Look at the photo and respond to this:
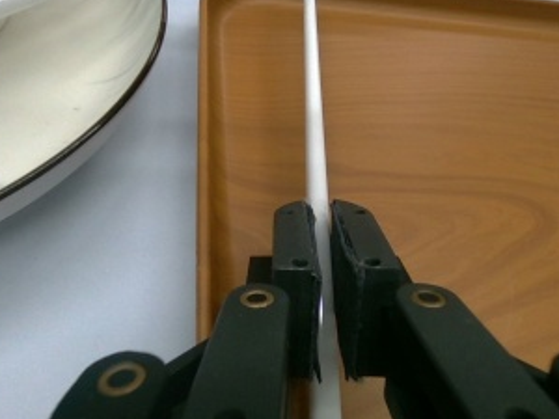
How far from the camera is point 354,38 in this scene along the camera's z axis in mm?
179

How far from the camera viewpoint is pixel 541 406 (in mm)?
47

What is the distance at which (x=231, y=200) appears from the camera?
123 millimetres

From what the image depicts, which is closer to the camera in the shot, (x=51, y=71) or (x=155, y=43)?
(x=155, y=43)

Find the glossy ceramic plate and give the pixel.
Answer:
(23, 164)

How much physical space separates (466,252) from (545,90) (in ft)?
0.355

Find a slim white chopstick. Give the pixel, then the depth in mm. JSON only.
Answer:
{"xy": [312, 108], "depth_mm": 137}

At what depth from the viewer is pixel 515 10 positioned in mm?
209

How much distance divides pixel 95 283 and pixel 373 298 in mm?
72

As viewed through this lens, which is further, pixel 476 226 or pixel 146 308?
pixel 476 226

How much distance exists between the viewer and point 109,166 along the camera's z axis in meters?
0.125

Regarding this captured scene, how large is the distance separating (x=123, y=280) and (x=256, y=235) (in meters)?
0.038

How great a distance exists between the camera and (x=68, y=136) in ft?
0.384

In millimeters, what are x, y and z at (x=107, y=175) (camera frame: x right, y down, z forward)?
(-53, -10, 123)

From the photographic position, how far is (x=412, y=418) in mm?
66

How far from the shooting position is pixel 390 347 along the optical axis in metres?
0.074

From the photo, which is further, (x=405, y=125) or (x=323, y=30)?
(x=323, y=30)

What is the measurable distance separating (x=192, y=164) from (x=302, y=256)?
66mm

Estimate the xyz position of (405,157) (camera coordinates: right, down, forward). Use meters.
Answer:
(0.045, -0.019, 0.145)
